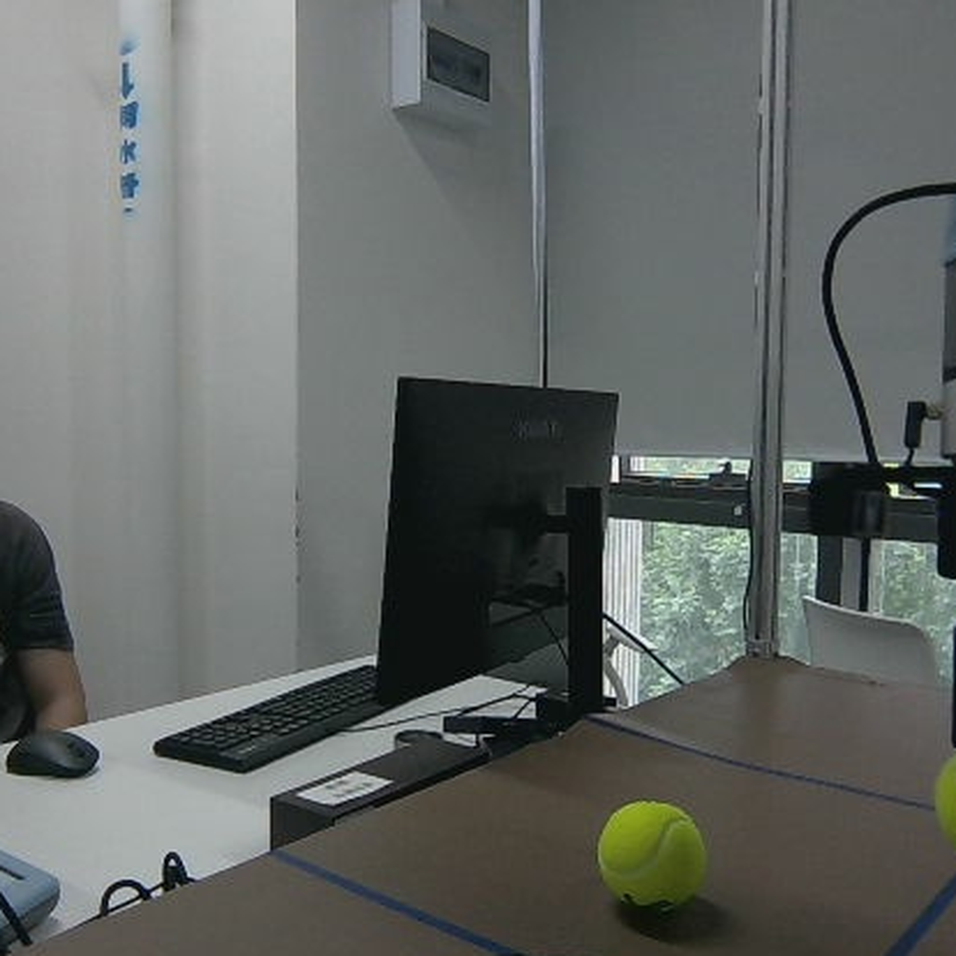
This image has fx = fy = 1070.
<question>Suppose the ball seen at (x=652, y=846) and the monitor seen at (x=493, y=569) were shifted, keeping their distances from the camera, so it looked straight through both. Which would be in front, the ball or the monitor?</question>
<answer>the ball</answer>
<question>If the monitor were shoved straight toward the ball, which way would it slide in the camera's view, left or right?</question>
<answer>right</answer>
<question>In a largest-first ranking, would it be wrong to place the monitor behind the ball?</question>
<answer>yes</answer>
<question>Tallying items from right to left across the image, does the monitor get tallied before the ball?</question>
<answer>no</answer>
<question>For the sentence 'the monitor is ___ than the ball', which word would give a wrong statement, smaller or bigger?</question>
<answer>smaller</answer>
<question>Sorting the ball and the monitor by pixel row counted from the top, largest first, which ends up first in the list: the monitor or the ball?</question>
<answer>the ball</answer>
